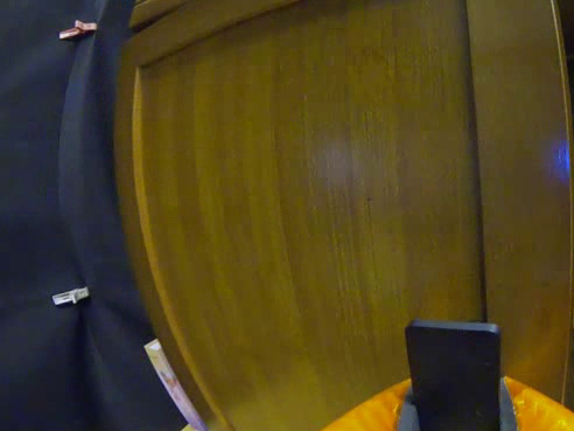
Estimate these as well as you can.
<question>Find the depth of the point at 179,341. Answer in metres. Roughly is fine. Use a full sentence.</question>
<answer>From the lens, the point at 179,341 is about 0.23 m away.</answer>
<question>Please determine whether the point at 251,124 is closer to the camera than the point at 485,421. (yes/no)</question>
<answer>No</answer>
<question>Say which is nearer to the lens: the point at 366,44 or the point at 553,82. Use a full sentence.</question>
<answer>Between the point at 366,44 and the point at 553,82, the one closer to the camera is the point at 553,82.</answer>
<question>Depth to the point at 202,51, please. Answer in metres. Roughly is fine. Use a full sentence.</question>
<answer>The z-distance from the camera to the point at 202,51 is 0.17 m.</answer>
<question>What's the z-distance of the point at 247,148 from the camera (metres)? Roughly is fine. Use a full sentence.</question>
<answer>From where the picture was taken, the point at 247,148 is about 0.16 m away.</answer>
<question>Can you estimate how far the point at 553,82 is from the point at 202,51 (metres)? Roughly is fine. Use a full sentence.</question>
<answer>The estimated distance from the point at 553,82 to the point at 202,51 is 0.16 m.</answer>
